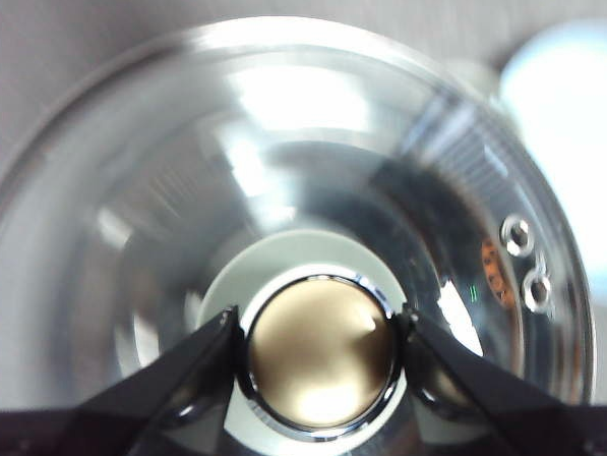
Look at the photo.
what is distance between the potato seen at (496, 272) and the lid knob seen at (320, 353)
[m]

~0.103 m

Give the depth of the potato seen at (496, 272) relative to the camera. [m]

~0.186 m

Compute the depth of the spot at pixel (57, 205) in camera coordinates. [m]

~0.195 m

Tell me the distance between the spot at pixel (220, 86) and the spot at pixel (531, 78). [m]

~0.296 m

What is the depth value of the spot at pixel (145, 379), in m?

~0.091 m

